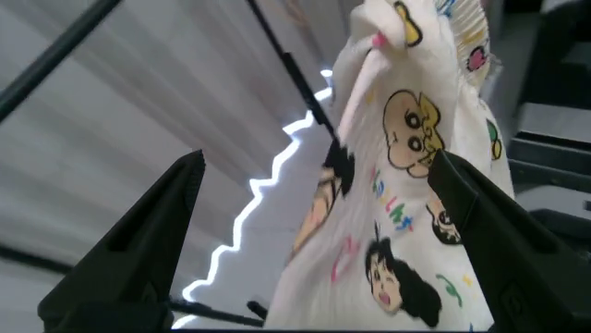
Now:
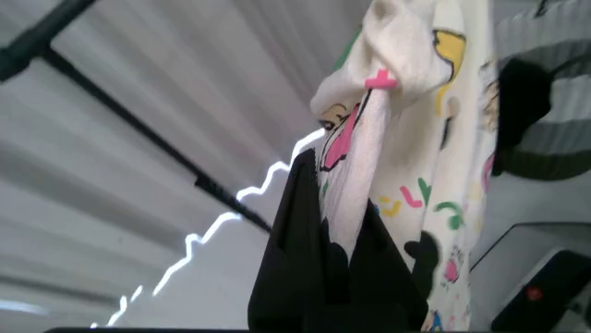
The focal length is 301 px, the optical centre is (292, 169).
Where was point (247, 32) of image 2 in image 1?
[143, 124]
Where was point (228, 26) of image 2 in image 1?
[122, 122]
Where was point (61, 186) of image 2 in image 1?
out of view
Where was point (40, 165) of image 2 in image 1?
out of view
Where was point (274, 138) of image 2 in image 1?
[197, 213]
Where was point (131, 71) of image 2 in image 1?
[18, 193]
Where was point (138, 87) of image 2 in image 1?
[31, 207]
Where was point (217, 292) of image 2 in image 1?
out of view
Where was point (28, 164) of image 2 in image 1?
out of view
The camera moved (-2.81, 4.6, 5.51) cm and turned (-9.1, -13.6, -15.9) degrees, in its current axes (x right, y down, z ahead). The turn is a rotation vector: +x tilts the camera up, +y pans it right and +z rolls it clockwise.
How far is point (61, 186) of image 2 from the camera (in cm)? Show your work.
Same point in image 1: out of view, so can't triangulate
Depth by eye ≈ 104.8 cm
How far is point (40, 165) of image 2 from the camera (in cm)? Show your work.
Same point in image 1: out of view, so can't triangulate
Depth by eye ≈ 97.8 cm
